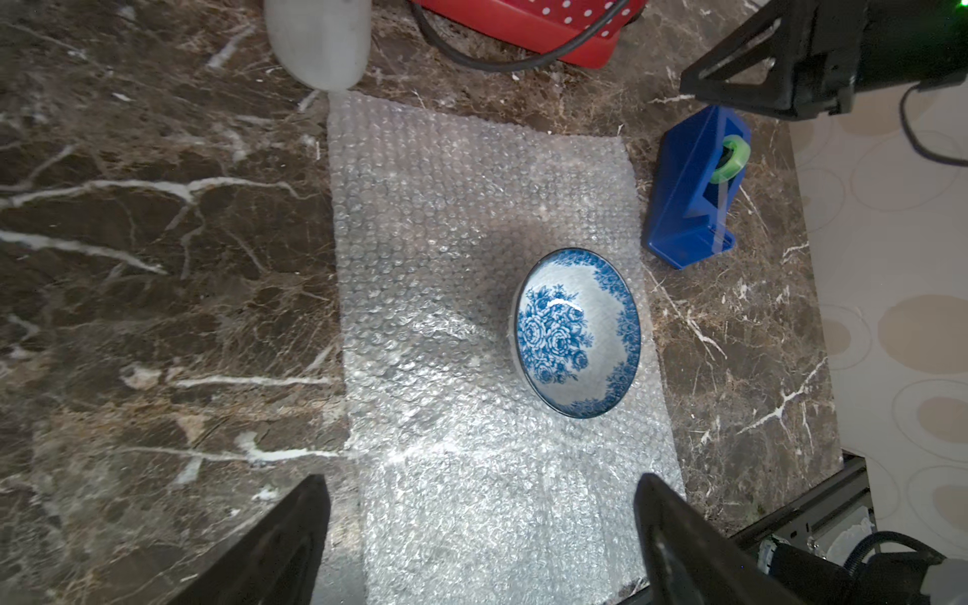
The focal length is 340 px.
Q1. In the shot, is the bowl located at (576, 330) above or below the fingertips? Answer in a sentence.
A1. In the shot, the bowl located at (576, 330) is above the fingertips.

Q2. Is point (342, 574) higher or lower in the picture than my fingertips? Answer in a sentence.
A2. Point (342, 574) is lower in the picture.

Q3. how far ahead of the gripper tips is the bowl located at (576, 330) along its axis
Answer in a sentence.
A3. The axial distance from the jaws to the bowl located at (576, 330) is 19.2 centimeters.

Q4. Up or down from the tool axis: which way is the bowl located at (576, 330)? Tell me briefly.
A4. Shift down.

